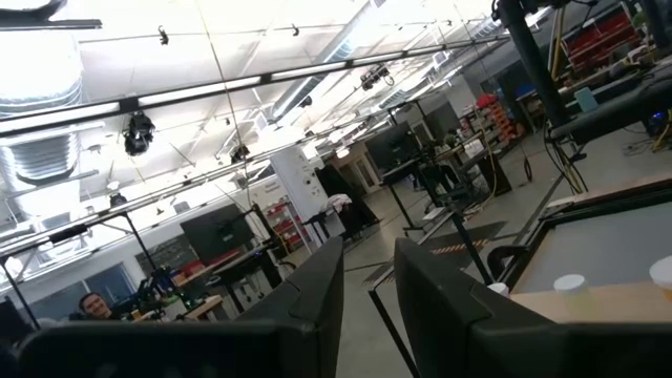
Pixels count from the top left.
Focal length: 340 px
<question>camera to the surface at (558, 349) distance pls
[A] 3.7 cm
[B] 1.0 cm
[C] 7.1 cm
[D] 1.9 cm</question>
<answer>A</answer>
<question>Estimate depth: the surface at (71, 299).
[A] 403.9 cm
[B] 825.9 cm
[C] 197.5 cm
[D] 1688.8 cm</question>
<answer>A</answer>
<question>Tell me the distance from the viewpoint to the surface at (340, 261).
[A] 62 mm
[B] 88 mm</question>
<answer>B</answer>
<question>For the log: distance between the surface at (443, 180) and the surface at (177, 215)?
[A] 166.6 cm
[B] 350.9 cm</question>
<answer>B</answer>
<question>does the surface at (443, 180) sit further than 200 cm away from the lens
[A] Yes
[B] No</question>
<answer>A</answer>
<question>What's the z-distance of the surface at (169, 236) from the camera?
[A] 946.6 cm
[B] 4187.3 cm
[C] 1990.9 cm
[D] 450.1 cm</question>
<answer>D</answer>
